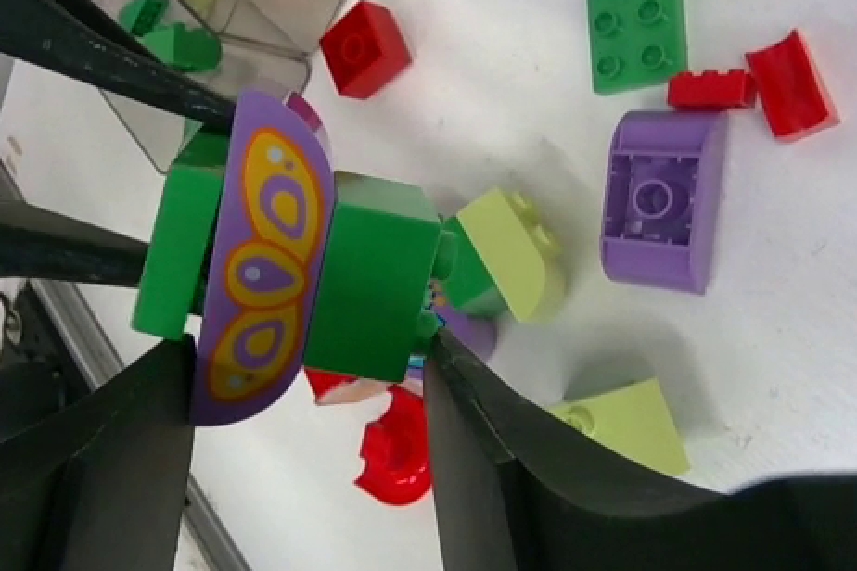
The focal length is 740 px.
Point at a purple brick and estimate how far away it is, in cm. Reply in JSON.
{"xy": [665, 154], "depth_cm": 24.0}
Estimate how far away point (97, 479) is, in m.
0.09
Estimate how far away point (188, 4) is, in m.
0.35
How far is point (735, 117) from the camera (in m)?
0.24
